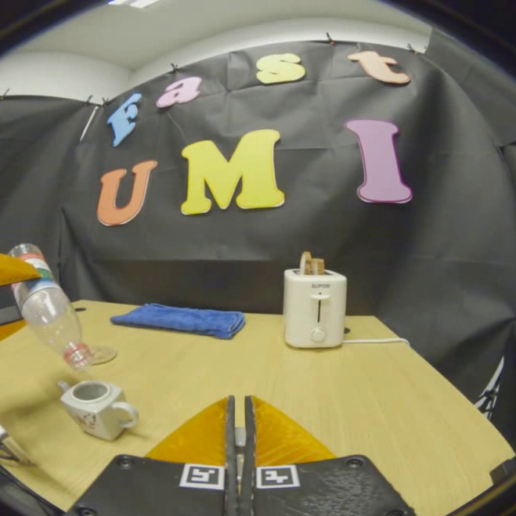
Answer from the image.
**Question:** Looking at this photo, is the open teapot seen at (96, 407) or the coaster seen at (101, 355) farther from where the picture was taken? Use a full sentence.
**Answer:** Between the open teapot seen at (96, 407) and the coaster seen at (101, 355), the greater distance from the camera belongs to the coaster.

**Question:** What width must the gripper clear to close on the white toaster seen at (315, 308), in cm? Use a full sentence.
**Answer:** Width-wise, the white toaster seen at (315, 308) comes in at 12.0 cm.

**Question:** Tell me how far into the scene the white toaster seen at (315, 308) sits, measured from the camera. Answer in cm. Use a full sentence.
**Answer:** The z-distance from the camera to the white toaster seen at (315, 308) is 45.2 cm.

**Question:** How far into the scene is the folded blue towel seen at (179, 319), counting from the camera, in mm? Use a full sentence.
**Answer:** The distance from the camera to the folded blue towel seen at (179, 319) is 610 mm.

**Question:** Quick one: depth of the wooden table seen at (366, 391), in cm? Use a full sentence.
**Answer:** The wooden table seen at (366, 391) sits 29.0 cm from the camera.

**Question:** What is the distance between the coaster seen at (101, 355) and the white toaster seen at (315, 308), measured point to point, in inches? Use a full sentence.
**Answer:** The white toaster seen at (315, 308) lies at a distance from the coaster seen at (101, 355) of about 16.8 in.

